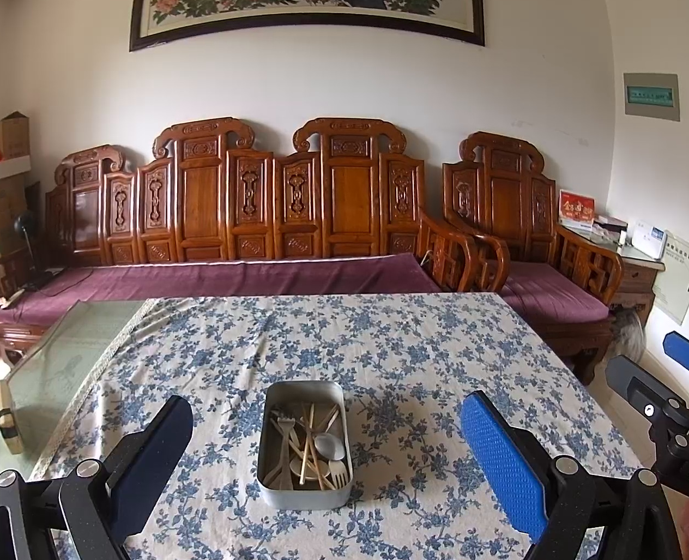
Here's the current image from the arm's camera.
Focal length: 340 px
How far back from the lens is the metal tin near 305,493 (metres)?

Around 0.34 metres

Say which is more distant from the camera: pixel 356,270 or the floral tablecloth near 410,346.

Pixel 356,270

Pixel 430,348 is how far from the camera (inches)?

Around 28 inches

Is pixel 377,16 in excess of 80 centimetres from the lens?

Yes

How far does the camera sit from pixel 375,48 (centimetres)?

Around 133 centimetres

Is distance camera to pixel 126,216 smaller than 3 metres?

Yes

